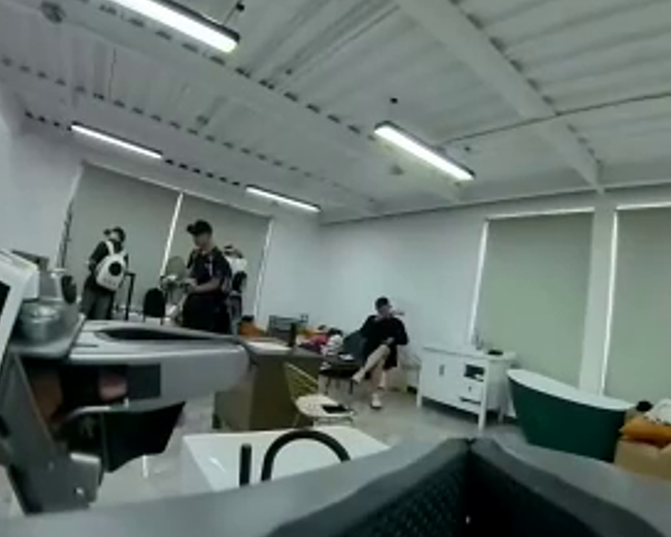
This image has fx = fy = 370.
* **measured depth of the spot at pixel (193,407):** 3341 mm
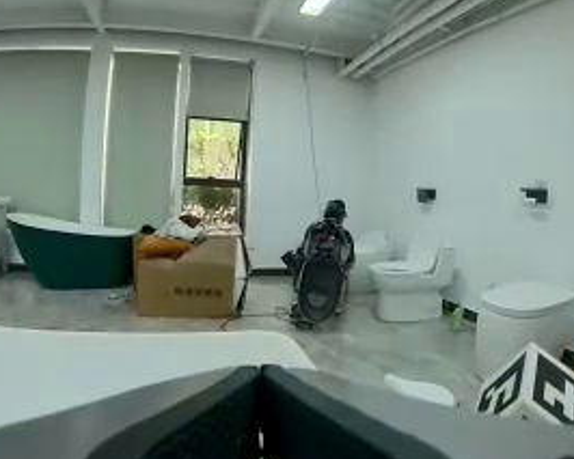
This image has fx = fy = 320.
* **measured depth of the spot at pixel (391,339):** 2222 mm
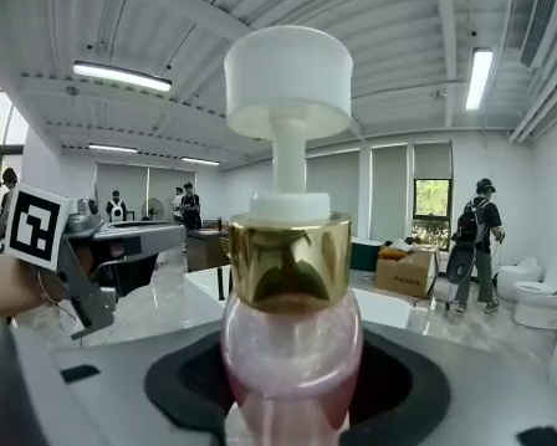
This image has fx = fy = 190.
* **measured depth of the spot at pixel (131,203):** 5459 mm
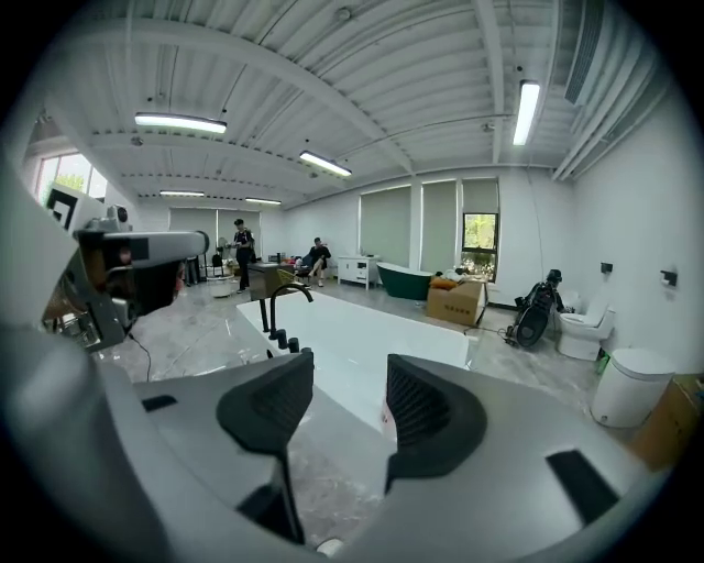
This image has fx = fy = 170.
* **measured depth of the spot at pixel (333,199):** 4688 mm
